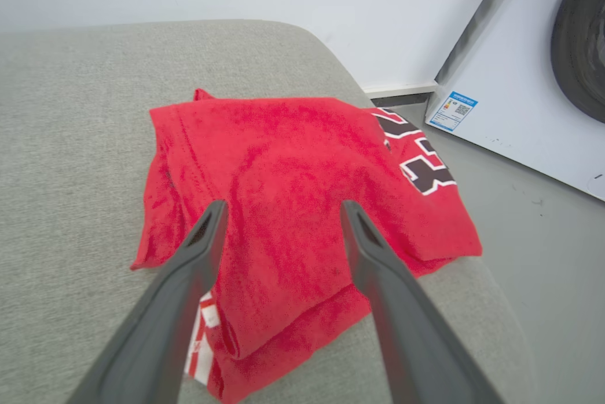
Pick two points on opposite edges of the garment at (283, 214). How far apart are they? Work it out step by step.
Physical span: about 15.7 cm
Edges: (213, 96), (351, 326)
Span in pixels = sqrt((351 - 213)^2 + (326 - 96)^2) = 268 px
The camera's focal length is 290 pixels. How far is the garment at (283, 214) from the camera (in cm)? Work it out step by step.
Depth = focal length * physical span / span in pixels = 290 * 15.7 / 268 = 17.0 cm
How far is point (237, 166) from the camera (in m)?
0.162
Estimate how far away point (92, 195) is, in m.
0.185
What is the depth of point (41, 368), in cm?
13.4
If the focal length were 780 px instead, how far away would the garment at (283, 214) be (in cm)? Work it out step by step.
Depth = focal length * physical span / span in pixels = 780 * 15.7 / 268 = 45.7 cm
